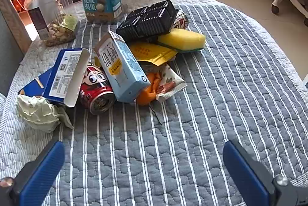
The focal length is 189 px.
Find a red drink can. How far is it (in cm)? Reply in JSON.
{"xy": [96, 92], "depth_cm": 27.3}
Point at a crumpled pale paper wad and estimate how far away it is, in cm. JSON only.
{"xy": [40, 112], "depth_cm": 24.4}
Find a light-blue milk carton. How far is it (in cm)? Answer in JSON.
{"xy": [121, 67], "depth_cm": 28.3}
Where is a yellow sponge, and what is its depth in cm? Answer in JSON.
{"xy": [185, 40], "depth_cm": 31.9}
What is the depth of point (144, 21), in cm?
33.3
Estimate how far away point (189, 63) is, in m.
0.364
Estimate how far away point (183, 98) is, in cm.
31.4
